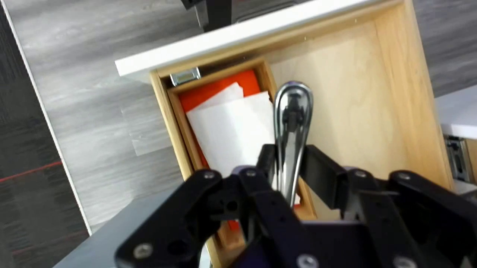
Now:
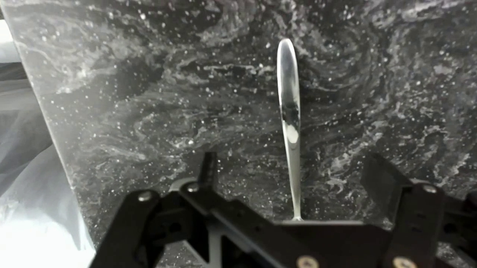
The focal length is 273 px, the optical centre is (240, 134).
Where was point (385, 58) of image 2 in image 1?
out of view
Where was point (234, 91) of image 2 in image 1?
out of view
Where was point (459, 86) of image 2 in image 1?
out of view
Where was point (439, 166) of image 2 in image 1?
out of view
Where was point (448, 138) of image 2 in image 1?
out of view
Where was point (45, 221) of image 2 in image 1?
out of view
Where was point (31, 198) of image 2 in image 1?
out of view
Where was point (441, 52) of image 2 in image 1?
out of view
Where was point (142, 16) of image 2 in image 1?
out of view
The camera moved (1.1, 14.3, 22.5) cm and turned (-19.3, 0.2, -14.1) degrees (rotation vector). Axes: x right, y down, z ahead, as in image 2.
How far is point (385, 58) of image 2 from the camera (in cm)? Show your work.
Match in image 1: out of view, so can't triangulate
Depth by eye: about 16.2 cm
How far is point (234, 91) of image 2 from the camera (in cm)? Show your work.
Match in image 1: out of view, so can't triangulate
Depth by eye: about 17.2 cm
